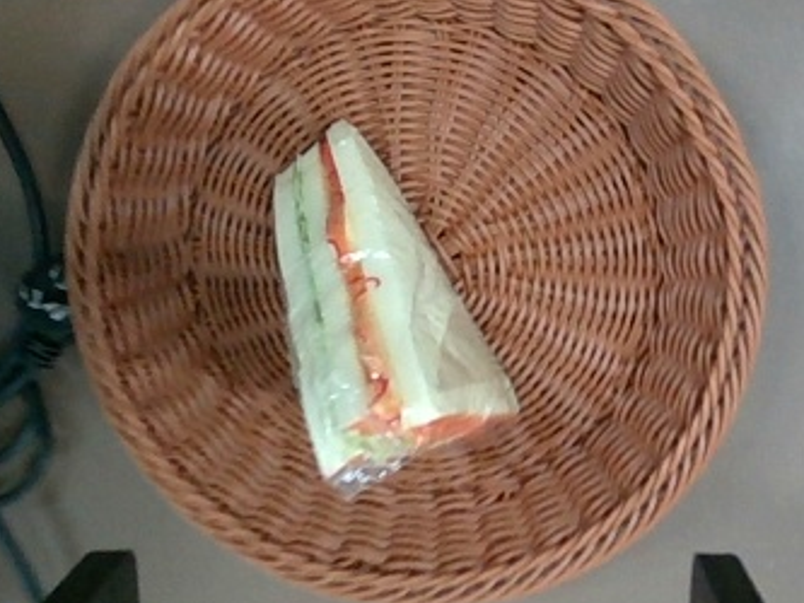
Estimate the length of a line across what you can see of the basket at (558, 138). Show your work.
Physical span ≈ 29.0 cm
Edge pixels: (68, 261), (764, 261)
Apparent span = 764 - 68 = 696 px
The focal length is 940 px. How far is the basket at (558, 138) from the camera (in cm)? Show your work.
Depth = focal length × physical span / apparent span = 940 × 29.0 / 696 = 39.2 cm
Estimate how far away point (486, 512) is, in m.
0.433
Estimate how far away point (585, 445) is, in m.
0.433
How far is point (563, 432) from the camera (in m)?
0.436
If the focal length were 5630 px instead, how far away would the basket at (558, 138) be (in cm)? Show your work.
Depth = focal length × physical span / apparent span = 5630 × 29.0 / 696 = 234.6 cm
